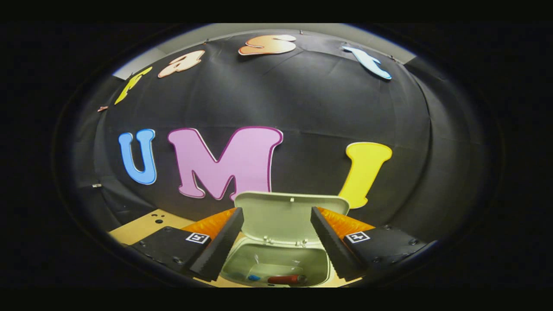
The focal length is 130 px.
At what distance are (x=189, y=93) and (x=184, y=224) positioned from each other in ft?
2.50

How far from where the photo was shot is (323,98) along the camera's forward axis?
0.28 meters

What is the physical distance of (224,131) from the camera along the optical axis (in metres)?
0.32

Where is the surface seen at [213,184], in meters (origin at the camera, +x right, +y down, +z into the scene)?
(-0.202, 0.066, 0.379)

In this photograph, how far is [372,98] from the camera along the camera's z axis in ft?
0.82

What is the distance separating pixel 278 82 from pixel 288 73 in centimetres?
4.6

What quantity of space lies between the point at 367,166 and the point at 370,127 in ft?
0.45

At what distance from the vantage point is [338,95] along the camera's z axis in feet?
0.88

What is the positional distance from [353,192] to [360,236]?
36.5cm

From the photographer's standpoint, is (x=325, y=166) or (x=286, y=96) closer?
(x=286, y=96)

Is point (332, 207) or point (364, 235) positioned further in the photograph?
point (332, 207)

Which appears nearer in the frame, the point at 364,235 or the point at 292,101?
the point at 364,235

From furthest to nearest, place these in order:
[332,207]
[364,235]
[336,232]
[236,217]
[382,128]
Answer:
[382,128]
[332,207]
[236,217]
[336,232]
[364,235]

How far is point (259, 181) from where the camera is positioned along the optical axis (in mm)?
370

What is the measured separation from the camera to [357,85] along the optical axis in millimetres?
242

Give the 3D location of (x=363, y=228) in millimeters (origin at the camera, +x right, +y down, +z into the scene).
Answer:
(74, 60, 77)

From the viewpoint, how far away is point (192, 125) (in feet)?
1.04

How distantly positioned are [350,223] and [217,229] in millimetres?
117

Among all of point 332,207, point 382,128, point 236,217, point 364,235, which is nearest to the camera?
point 364,235

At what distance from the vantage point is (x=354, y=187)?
36.0cm

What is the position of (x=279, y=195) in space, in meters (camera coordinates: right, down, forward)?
(0.004, 0.048, 0.186)

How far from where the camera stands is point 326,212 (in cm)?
12.5

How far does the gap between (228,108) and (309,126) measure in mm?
220
